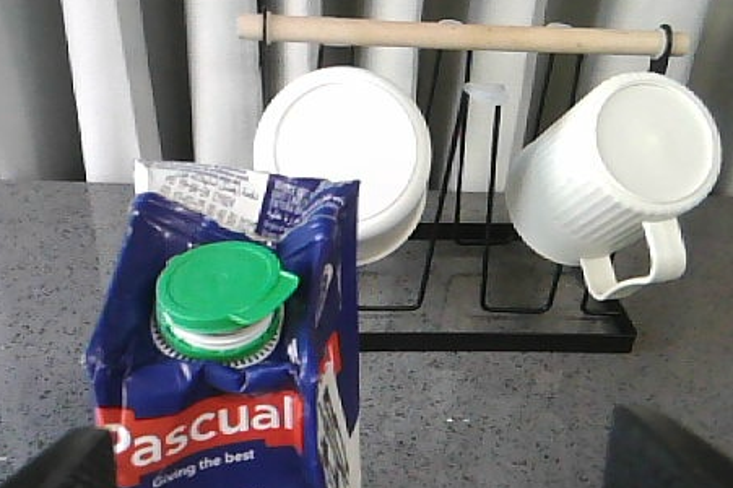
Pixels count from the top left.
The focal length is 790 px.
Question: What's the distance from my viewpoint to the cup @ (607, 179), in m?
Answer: 0.379 m.

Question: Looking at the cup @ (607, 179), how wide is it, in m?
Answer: Around 0.113 m across.

